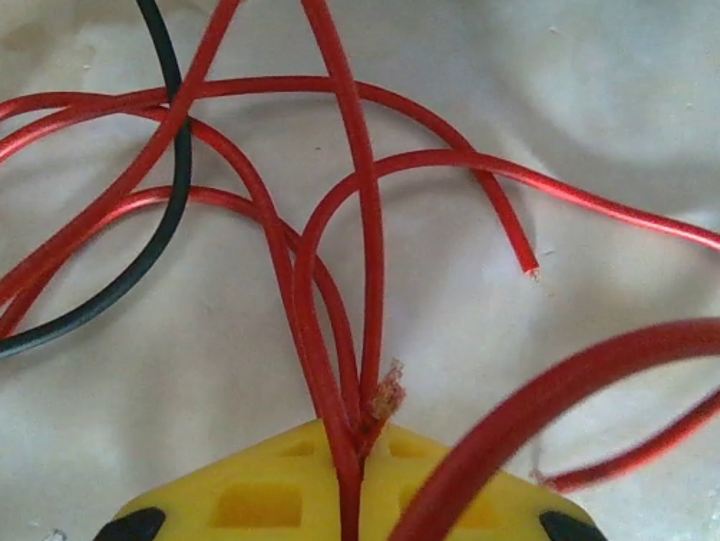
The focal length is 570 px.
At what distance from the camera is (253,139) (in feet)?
0.38

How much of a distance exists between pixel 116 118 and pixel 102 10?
0.089 feet

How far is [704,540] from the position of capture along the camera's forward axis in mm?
103

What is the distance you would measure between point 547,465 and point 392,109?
0.250 feet

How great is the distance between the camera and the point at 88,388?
10.2cm

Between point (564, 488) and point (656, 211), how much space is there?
0.194 ft

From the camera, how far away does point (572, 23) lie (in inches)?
5.04

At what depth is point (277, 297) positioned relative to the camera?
0.355 ft

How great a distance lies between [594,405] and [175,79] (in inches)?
4.05

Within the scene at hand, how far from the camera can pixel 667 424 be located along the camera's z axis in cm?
10.8

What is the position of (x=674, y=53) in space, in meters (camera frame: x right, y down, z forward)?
(0.072, -0.050, 0.128)

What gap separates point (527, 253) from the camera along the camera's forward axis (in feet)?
0.37

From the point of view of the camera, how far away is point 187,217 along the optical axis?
11.1 cm

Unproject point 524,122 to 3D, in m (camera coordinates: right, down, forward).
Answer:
(0.035, -0.032, 0.121)

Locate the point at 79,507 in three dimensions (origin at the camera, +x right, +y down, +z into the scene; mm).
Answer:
(-48, 41, 97)

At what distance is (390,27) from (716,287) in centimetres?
8.8

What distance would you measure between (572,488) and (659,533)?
0.055 ft

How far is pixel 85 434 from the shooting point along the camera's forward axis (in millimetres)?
100
